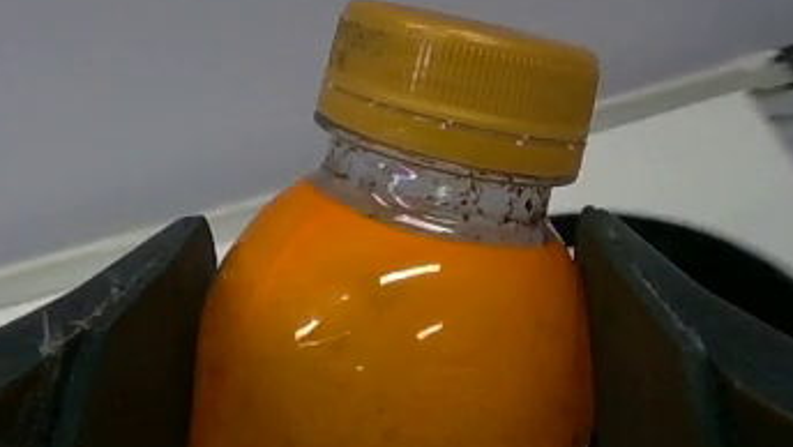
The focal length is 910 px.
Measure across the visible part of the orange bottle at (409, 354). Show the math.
Real size ≈ 5.3 cm
Endpoints: (201, 323), (590, 382)
Size in the image = √((590 − 201)² + (382 − 323)²) = 393 px
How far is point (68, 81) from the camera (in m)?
0.567
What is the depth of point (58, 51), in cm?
54.9
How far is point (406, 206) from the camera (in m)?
0.119
